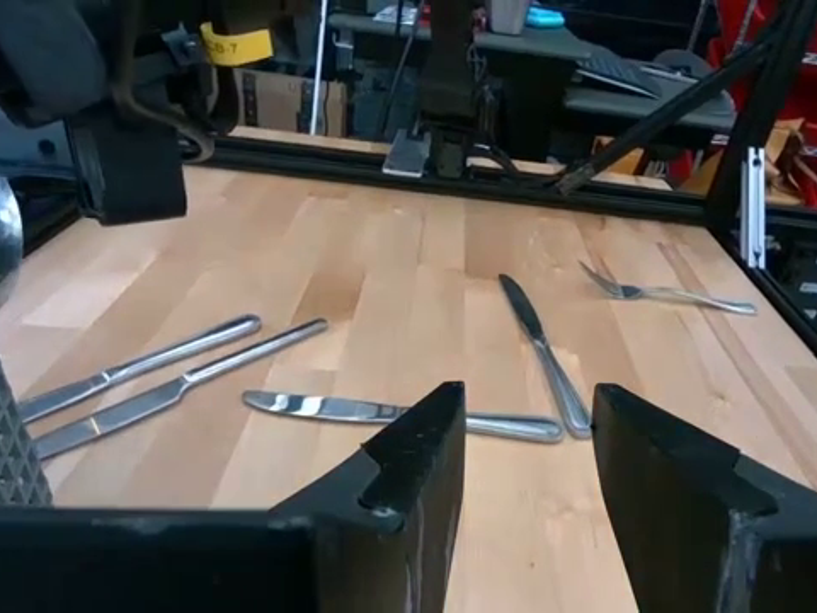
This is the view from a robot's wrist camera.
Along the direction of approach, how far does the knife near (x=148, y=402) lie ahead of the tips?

21.4 cm

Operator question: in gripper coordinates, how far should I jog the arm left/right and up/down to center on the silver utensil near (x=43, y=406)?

left by 27.2 cm and down by 11.5 cm

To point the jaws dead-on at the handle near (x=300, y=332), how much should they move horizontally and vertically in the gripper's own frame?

left by 13.8 cm and down by 10.7 cm

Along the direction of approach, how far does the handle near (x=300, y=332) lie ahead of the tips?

30.2 cm

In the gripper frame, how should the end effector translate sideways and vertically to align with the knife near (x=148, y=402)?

left by 21.3 cm and down by 12.0 cm

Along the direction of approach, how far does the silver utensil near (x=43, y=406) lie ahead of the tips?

20.1 cm

